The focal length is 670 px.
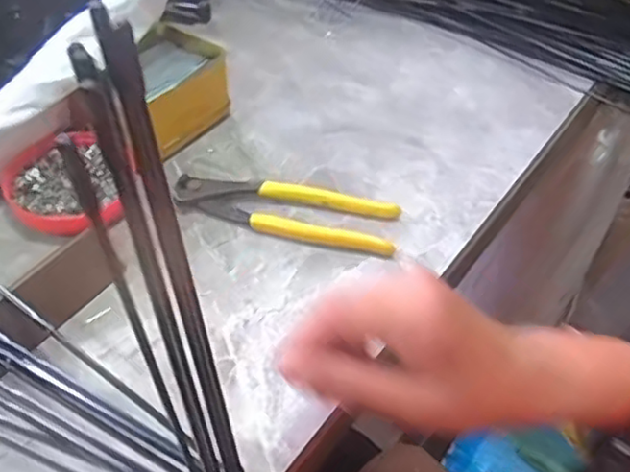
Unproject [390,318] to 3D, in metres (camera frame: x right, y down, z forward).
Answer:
(0.035, 0.038, 0.306)

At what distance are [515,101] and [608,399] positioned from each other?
0.356 metres

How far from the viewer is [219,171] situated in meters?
0.528

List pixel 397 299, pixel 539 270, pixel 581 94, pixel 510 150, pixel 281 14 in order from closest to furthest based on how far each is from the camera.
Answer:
pixel 397 299 → pixel 510 150 → pixel 581 94 → pixel 281 14 → pixel 539 270

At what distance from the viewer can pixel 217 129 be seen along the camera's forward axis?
1.882 ft

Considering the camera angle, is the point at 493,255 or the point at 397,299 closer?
the point at 397,299

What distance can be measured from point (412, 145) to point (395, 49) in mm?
142

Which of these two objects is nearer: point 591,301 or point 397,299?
point 397,299

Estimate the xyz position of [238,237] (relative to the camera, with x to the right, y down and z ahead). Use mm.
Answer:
(-55, 1, 484)

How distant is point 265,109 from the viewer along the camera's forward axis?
59.3 cm

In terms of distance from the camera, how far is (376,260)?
47.3cm

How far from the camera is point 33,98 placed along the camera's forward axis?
0.477 metres

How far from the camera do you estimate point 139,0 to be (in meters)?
0.508

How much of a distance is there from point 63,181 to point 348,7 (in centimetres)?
36.3

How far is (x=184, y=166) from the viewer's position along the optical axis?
1.742 feet

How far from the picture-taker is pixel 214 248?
0.474 m

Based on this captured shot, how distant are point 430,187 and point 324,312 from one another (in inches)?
10.04

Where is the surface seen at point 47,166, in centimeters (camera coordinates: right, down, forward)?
(-20.2, -5.3, 50.5)

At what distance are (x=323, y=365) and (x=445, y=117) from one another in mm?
352

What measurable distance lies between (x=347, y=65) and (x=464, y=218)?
21.5 centimetres

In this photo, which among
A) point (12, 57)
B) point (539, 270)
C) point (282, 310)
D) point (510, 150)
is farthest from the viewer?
point (539, 270)

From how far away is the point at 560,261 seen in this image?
0.988 metres

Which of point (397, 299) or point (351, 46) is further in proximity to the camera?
point (351, 46)
